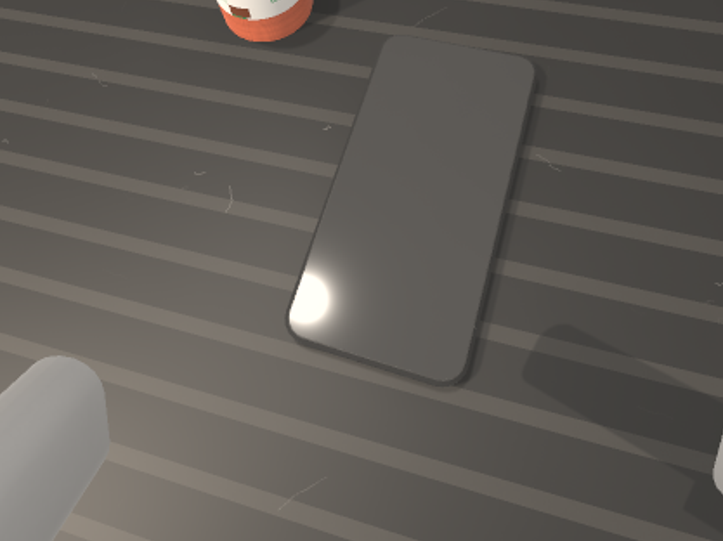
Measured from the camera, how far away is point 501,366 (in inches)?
7.97

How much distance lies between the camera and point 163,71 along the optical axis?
0.821ft

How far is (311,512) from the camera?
0.633 feet

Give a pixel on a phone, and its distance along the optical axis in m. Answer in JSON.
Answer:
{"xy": [415, 210], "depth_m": 0.213}

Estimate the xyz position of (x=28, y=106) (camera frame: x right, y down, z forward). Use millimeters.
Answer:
(-160, -79, 250)

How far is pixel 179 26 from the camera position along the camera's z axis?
25.8 centimetres

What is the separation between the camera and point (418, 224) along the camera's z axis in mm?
211

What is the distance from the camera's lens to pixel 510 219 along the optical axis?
218 mm

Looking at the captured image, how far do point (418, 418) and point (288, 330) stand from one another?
0.186 ft

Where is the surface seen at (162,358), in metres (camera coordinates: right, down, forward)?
(-0.078, 0.034, 0.211)

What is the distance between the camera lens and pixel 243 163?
233 millimetres

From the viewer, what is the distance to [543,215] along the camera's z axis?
0.714ft
